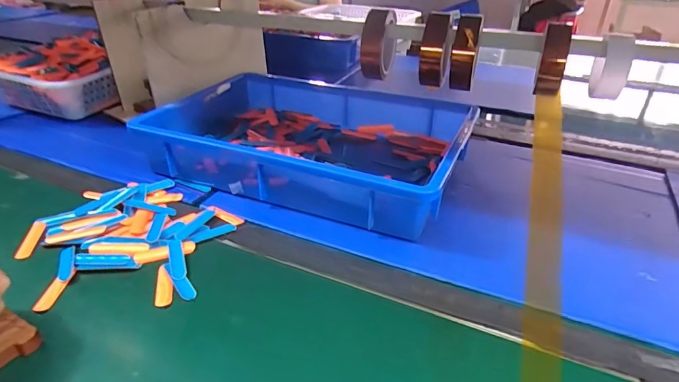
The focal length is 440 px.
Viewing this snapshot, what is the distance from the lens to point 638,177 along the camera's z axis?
0.643m

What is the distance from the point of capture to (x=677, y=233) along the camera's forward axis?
1.743 feet

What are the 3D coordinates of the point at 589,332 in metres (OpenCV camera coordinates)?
(0.227, 0.129, 0.399)

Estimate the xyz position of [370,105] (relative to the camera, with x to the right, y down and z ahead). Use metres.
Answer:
(0.053, -0.147, 0.750)

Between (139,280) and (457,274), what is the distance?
1.099 feet

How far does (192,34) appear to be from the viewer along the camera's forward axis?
2.463 feet

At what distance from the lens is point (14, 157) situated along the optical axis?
0.665 metres

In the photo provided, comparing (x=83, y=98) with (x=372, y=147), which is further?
(x=83, y=98)

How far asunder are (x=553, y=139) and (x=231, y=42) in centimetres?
59.1

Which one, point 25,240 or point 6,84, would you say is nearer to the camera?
point 25,240

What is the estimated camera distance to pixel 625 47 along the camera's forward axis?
1.783 feet

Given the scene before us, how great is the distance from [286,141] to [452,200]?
0.285 m

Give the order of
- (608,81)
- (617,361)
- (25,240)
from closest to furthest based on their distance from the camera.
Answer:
(617,361)
(25,240)
(608,81)

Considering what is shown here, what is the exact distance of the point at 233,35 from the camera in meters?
0.811

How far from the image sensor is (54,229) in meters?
0.514

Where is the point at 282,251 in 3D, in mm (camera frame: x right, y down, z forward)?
(-64, 68, 495)

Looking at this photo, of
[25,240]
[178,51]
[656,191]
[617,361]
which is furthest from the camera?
[178,51]

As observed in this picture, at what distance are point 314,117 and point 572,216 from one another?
44.4 centimetres

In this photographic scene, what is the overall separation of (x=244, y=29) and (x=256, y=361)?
653 millimetres

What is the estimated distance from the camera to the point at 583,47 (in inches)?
22.50

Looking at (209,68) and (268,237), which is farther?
(209,68)

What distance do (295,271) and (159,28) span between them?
0.496 m

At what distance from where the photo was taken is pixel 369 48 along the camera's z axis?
2.086 ft
